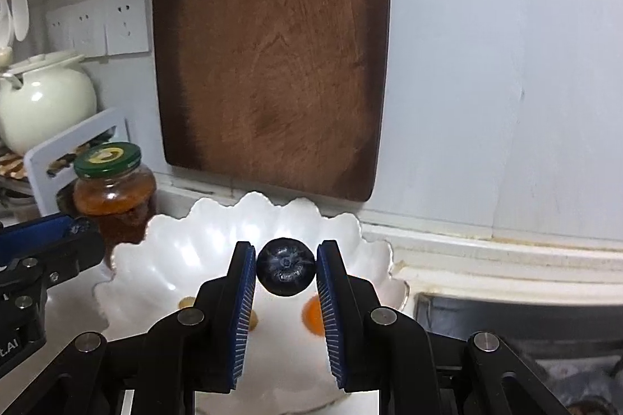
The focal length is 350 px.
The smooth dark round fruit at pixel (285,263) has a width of 0.9 in.
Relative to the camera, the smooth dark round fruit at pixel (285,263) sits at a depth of 4.9 in.
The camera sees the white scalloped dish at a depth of 10.0 in.
